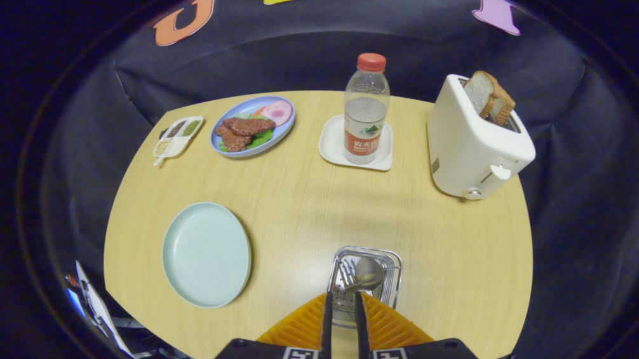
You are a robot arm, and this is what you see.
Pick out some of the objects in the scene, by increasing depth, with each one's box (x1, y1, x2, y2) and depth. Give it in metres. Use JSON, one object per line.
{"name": "bread slice", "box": [464, 70, 515, 126], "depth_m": 0.201}
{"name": "clear plastic bottle", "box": [344, 53, 390, 164], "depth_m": 0.211}
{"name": "white toaster", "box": [427, 74, 535, 200], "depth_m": 0.230}
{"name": "metal wire basket", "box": [327, 246, 402, 328], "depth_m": 0.267}
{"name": "metal tongs", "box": [339, 257, 389, 292], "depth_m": 0.274}
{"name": "light blue plate", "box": [162, 202, 251, 308], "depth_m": 0.294}
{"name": "brown cooked meat", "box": [215, 123, 252, 152], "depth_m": 0.357}
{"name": "brown cooked meat", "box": [223, 117, 275, 136], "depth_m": 0.364}
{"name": "white square tray", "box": [318, 115, 393, 171], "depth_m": 0.382}
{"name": "light blue plate", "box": [210, 96, 296, 157], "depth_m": 0.415}

